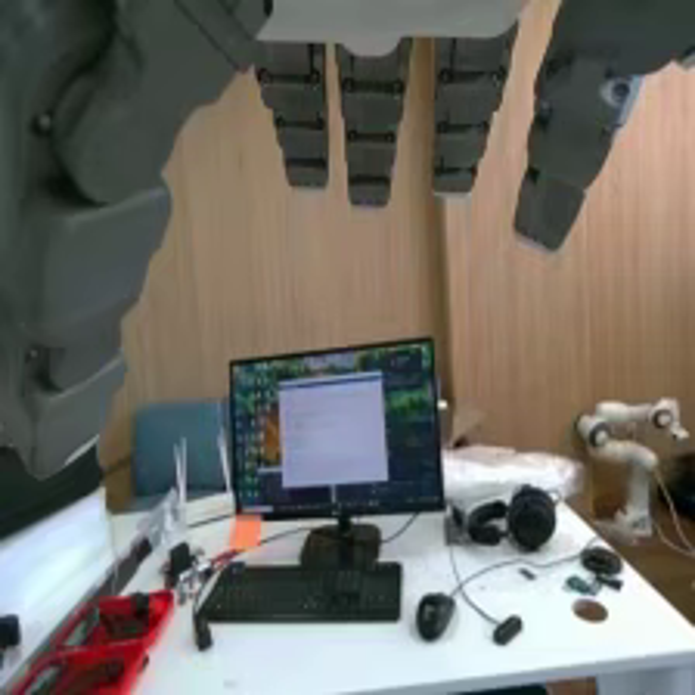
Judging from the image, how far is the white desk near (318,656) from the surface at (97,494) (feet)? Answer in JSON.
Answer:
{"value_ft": 2.9}
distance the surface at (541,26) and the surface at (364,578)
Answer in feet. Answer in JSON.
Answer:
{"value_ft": 9.0}
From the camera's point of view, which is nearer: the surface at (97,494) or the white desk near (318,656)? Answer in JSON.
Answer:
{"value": "white desk near (318,656)"}
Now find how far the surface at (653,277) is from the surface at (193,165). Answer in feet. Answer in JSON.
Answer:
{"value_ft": 10.1}
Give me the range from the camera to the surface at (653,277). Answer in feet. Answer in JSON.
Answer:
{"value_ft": 9.0}
